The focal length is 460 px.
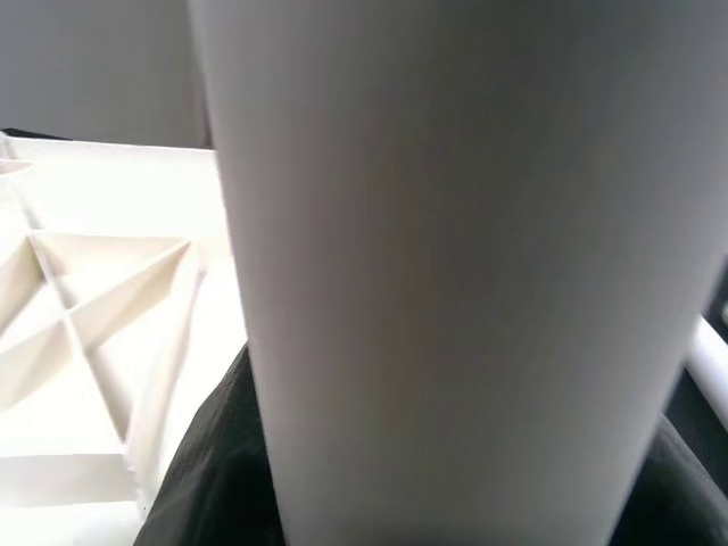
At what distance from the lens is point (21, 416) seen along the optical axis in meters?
0.225

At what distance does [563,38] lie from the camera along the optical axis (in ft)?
0.128

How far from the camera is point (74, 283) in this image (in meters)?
0.325

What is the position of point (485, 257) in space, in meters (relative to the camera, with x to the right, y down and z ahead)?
(0.012, -0.001, 0.046)

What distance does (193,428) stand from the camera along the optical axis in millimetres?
66

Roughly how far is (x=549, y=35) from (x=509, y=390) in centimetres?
3.6

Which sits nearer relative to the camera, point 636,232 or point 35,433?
point 636,232

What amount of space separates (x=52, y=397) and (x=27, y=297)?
0.333 feet

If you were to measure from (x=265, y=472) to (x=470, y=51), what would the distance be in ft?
0.186

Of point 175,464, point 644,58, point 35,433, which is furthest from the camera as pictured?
point 35,433

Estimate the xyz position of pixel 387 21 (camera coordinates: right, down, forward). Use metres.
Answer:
(0.002, -0.021, 0.039)

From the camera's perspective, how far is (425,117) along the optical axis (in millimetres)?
42

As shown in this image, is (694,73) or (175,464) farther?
(175,464)

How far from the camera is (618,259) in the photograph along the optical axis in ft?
0.153

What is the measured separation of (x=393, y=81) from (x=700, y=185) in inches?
1.27

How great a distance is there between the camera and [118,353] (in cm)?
27.3

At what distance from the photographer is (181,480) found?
0.197 feet

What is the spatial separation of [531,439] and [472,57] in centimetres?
4.3

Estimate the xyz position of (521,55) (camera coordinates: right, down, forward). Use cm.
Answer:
(1.4, -1.8, 4.0)

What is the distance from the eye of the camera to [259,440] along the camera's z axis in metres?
0.063

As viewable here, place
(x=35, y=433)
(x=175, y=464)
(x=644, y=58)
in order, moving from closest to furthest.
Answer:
(x=644, y=58) → (x=175, y=464) → (x=35, y=433)
